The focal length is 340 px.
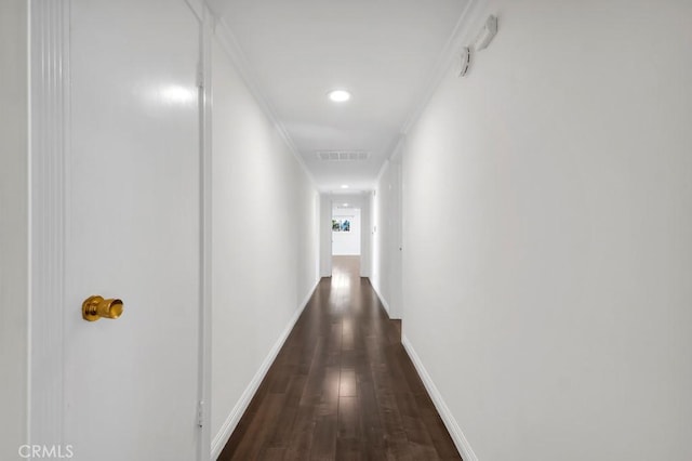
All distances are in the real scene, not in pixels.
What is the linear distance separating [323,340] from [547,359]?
3083 millimetres

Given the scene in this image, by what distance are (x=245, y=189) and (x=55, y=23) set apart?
1.64 m

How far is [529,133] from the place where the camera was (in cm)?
119

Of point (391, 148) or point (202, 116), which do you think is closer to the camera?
point (202, 116)

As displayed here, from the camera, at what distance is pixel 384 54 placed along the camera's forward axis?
2.08m

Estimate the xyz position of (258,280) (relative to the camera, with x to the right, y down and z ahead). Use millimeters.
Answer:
(-715, 413, 2756)

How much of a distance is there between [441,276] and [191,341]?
160 centimetres

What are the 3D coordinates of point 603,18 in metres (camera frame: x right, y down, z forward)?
(0.65, -0.54, 0.85)

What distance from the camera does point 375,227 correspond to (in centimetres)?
735

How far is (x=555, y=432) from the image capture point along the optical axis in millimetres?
1051

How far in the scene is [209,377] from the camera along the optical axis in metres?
1.67

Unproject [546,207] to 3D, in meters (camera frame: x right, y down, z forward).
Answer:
(0.65, -0.08, 1.09)

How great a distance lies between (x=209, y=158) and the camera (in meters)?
1.66

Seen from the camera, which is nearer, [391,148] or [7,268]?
[7,268]

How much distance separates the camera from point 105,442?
0.95 meters

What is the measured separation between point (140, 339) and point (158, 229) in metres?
0.38

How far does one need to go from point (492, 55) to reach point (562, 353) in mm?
1248

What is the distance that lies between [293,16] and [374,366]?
2829mm

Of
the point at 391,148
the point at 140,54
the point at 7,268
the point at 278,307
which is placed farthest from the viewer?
the point at 391,148

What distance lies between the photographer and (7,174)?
691mm

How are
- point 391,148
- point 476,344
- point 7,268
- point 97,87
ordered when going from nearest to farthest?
point 7,268 → point 97,87 → point 476,344 → point 391,148

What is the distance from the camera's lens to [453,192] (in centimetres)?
206

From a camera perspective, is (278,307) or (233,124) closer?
(233,124)
